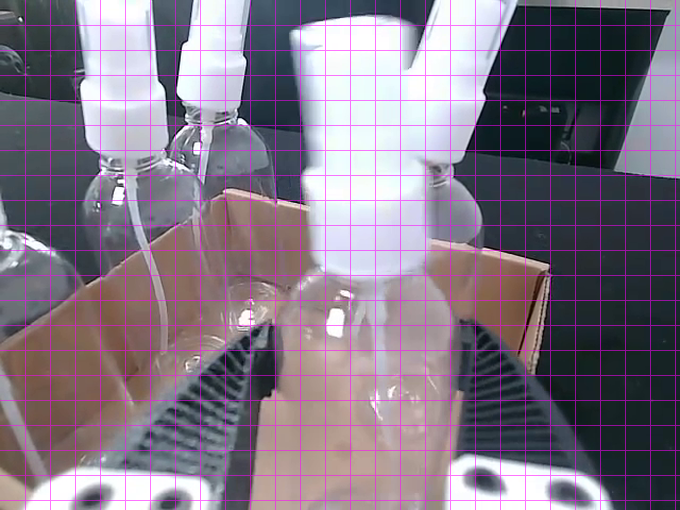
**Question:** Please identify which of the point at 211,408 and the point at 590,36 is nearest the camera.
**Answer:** the point at 211,408

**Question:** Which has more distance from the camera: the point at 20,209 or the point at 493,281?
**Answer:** the point at 20,209

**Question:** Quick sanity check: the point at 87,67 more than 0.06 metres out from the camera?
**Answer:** yes

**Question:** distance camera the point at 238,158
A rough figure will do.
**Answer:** 0.19 metres

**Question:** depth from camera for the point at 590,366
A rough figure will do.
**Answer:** 0.20 metres

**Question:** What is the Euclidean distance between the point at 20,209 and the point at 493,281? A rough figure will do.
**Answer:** 0.30 metres

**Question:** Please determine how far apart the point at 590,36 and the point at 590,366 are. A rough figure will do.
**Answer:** 1.53 metres

